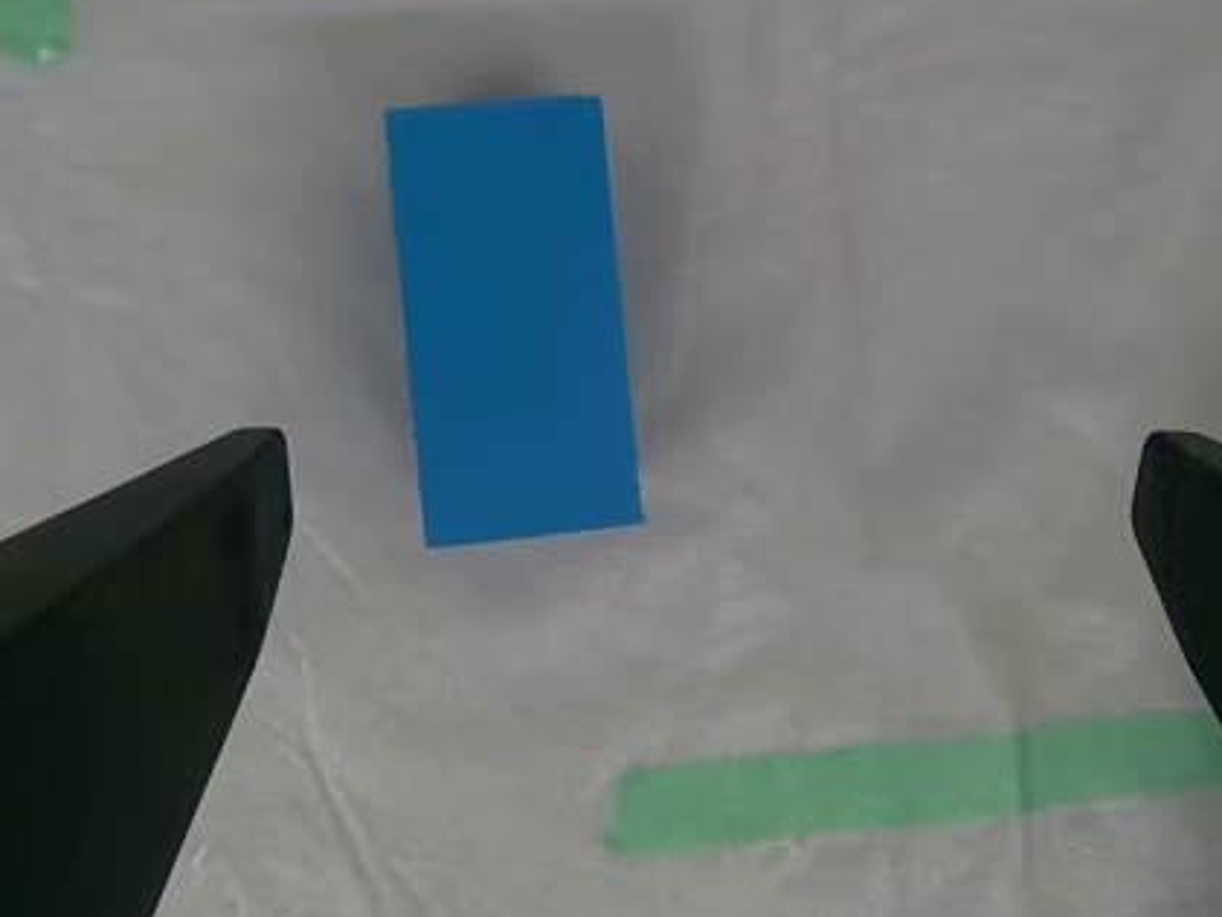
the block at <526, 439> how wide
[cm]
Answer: 3.9
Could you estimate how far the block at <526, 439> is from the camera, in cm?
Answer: 20.4
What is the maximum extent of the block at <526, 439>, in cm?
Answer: 7.8
